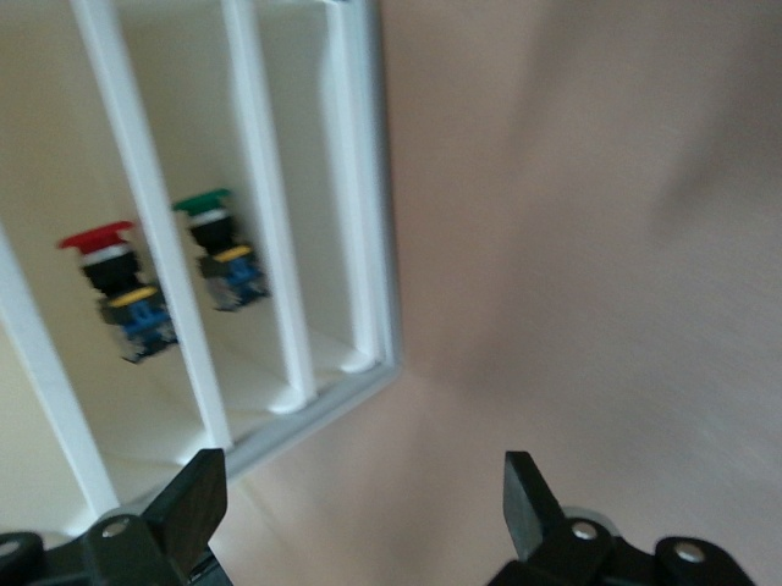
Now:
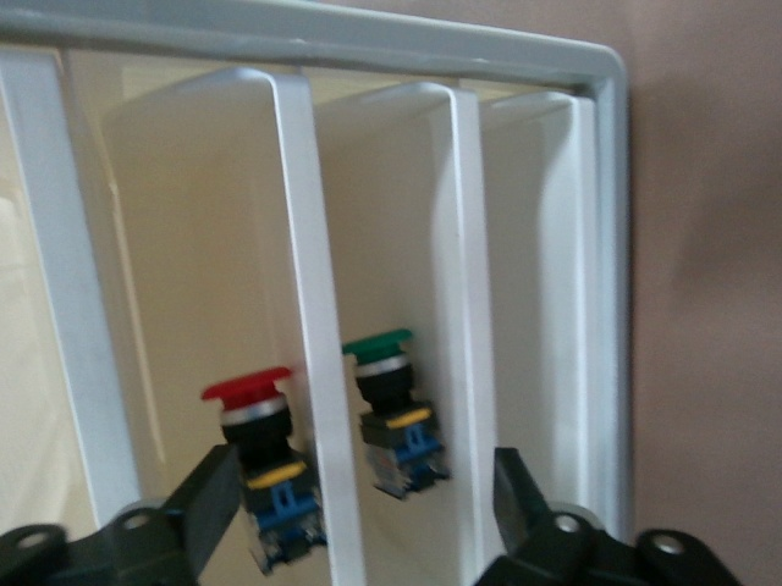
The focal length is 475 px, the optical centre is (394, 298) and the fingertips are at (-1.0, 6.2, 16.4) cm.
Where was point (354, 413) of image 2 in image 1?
[190, 255]
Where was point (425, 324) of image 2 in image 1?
[237, 183]
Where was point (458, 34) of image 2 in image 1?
out of view
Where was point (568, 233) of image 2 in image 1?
[340, 110]
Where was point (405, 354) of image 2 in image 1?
[224, 208]
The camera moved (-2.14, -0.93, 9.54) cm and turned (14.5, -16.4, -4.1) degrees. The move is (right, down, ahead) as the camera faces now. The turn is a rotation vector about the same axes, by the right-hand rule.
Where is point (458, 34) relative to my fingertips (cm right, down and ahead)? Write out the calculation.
Match in image 1: out of view, so can't triangulate
Depth by eye: about 16.5 cm
Right of the camera = (x - centre x) * depth / focal length = (458 - 394) * 16.5 / 475 = 2.2 cm
Down from the camera = (y - centre y) * depth / focal length = (34 - 298) * 16.5 / 475 = -9.2 cm
Offset = (right, down, depth) - fingertips = (2.2, -9.2, 16.5) - (-1.0, 6.2, 16.4) = (3.2, -15.4, 0.1) cm
If I closed now, would that point be between the fingertips? no
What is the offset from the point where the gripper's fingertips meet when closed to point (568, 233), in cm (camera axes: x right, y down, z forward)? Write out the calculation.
Match in image 1: (340, 110)
Lens distortion: small
Corrected for the turn = (340, 110) rotated by (-14.5, 16.4, 4.1) degrees = (486, 240)
Shift in x = 486 - 568 = -82 px
Pixels from centre = 486 - 394 = 92 px
Depth = (focal length * move right - pixels from centre * move ahead) / shift = (475 * (-2.14) - 92 * 9.54) / (-82) = (-1016.5 - 877.68) / (-82) = -1894.18 / (-82) = 23.1 cm
Right of the camera = (x - centre x) * depth / focal length = (568 - 394) * 23.1 / 475 = 8.5 cm
Down from the camera = (y - centre y) * depth / focal length = (233 - 298) * 23.1 / 475 = -3.2 cm
Offset = (right, down, depth) - fingertips = (8.5, -3.2, 23.1) - (-1.0, 6.2, 16.4) = (9.5, -9.4, 6.7) cm
If I closed now, would that point be between the fingertips? no
